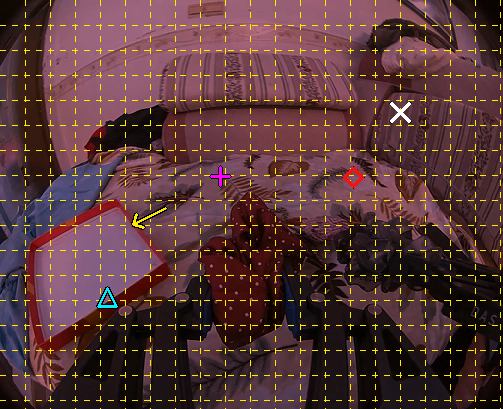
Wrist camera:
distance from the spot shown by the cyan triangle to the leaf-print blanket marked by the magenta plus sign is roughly 41 cm
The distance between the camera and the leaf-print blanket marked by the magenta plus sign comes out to 52 cm.
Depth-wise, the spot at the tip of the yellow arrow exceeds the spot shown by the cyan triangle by 12 cm.
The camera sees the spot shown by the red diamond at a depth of 50 cm.
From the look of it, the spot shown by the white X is 50 cm from the camera.
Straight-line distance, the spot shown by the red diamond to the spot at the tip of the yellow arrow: 57 cm.
